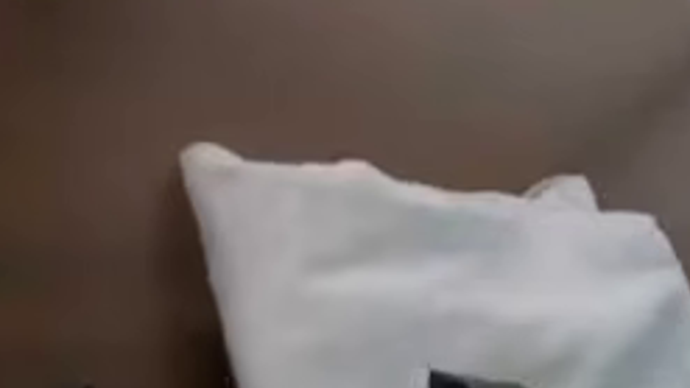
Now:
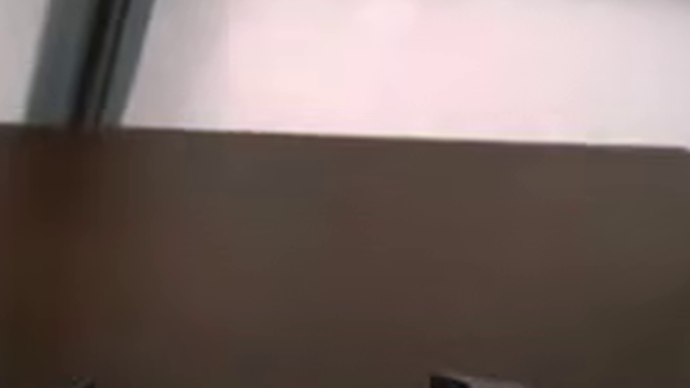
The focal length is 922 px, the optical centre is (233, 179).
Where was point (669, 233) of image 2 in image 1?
[684, 40]
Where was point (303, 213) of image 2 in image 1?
out of view
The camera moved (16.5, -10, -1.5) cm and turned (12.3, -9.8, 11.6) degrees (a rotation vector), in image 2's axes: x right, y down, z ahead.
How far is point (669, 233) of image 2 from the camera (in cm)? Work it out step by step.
In image 1: (684, 40)
Lens distortion: small
Corrected for the turn = (684, 40) rotated by (-12.3, 9.8, -11.6) degrees = (865, 122)
Disparity in x = 865 - 669 = 196 px
Pixels from centre = 865 - 233 = 632 px
Depth = (focal length · move right - pixels from centre · move ahead) / disparity = (922 · 16.5 - 632 · (-1.5)) / 196 = (15213 - (-948)) / 196 = 16161 / 196 = 82.5 cm
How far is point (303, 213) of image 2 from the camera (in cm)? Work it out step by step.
In image 1: out of view, so can't triangulate
Estimated depth ≈ 67.1 cm
